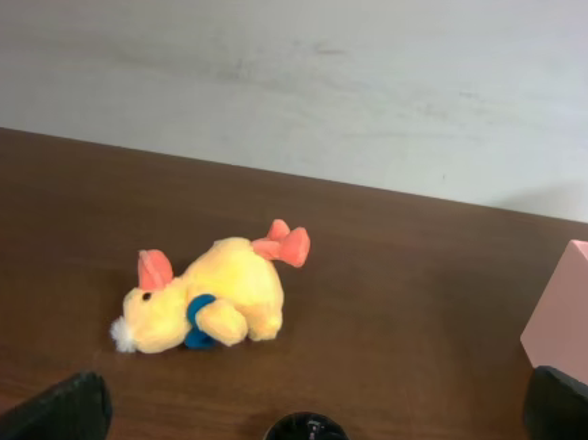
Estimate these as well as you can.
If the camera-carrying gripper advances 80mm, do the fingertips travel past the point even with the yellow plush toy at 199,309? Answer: no
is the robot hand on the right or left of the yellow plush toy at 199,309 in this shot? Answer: right
